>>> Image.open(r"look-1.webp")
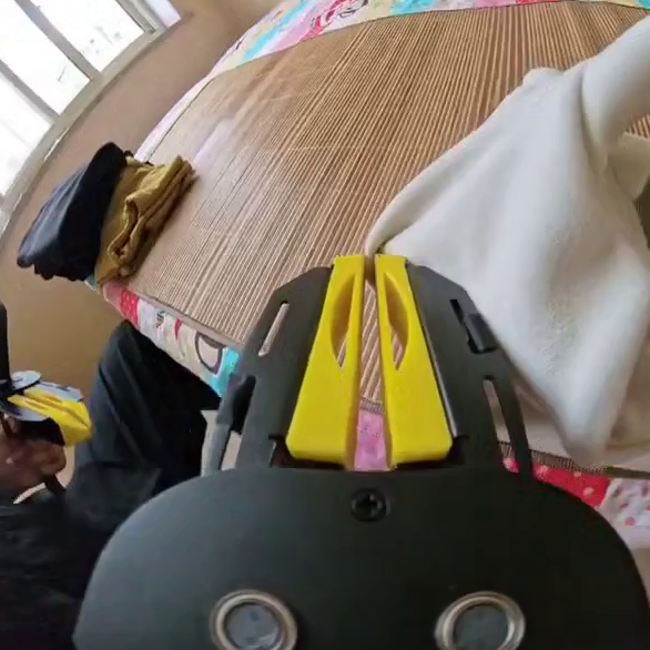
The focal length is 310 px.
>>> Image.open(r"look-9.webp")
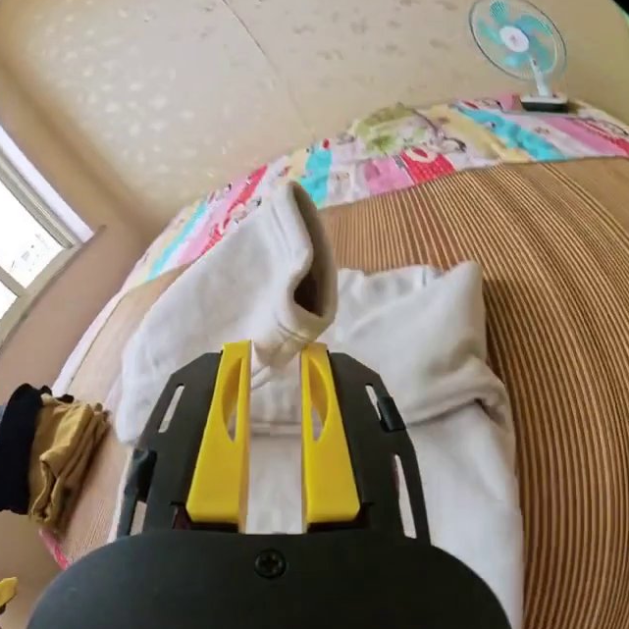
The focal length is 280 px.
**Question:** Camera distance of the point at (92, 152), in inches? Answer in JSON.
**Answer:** {"answer_in": 46.4}

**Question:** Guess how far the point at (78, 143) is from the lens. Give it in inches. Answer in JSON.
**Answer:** {"answer_in": 44.2}

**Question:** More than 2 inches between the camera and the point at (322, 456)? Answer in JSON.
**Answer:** {"answer": true}

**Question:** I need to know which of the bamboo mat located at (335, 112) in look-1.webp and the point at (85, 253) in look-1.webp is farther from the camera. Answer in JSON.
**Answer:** {"answer": "point at (85, 253) in look-1.webp"}

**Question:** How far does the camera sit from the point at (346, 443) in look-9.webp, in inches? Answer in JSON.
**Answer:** {"answer_in": 2.9}

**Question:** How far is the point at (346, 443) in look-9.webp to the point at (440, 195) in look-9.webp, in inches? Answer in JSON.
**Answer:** {"answer_in": 21.6}

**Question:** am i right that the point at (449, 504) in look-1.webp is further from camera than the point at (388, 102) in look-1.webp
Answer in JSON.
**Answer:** {"answer": false}

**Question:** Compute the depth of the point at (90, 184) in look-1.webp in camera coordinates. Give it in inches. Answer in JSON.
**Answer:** {"answer_in": 23.6}

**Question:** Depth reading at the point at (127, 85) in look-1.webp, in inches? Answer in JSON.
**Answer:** {"answer_in": 43.8}

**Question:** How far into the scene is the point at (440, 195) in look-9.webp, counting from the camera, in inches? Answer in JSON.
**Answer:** {"answer_in": 19.4}

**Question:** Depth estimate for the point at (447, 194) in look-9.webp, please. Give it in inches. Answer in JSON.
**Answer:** {"answer_in": 19.1}

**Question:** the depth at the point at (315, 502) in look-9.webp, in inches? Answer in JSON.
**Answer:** {"answer_in": 2.2}

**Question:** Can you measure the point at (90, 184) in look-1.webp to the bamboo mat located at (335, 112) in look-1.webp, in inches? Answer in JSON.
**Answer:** {"answer_in": 24.6}

